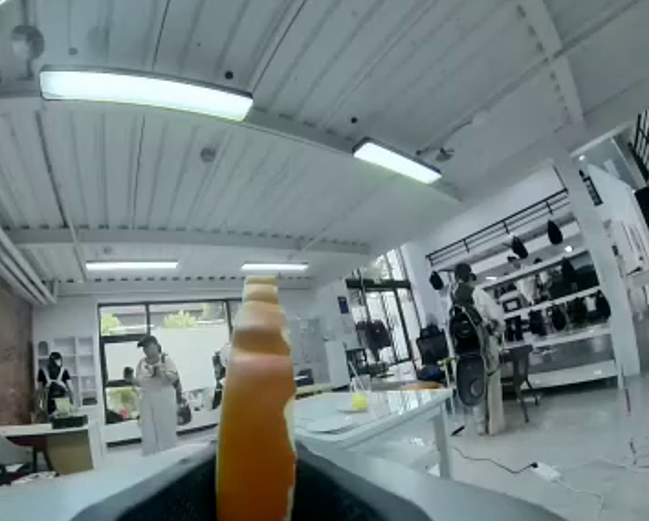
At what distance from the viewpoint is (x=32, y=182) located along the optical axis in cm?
170.1

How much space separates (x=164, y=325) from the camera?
4.28 m

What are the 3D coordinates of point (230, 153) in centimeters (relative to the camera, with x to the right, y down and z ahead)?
(-83.7, -103.0, 244.8)

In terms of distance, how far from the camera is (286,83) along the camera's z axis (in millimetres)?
1981

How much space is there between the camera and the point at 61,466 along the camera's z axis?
1037mm

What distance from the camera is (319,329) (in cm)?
577.4

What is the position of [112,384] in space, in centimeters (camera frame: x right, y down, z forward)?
(-351.3, 204.0, 344.0)

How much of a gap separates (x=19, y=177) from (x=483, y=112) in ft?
13.93

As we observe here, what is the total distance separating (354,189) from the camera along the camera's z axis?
11.864ft

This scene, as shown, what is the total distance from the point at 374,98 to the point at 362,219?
87.69 inches

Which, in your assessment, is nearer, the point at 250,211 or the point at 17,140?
the point at 17,140

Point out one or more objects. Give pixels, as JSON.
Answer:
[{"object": "bread", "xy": [255, 413]}]

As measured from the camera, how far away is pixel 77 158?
5.783 ft

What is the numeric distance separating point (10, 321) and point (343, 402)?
14.611 ft

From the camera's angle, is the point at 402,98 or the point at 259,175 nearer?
the point at 402,98

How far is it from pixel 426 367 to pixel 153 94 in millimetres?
4307

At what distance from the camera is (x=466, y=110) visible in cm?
267.1

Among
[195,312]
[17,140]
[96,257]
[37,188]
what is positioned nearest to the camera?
[17,140]
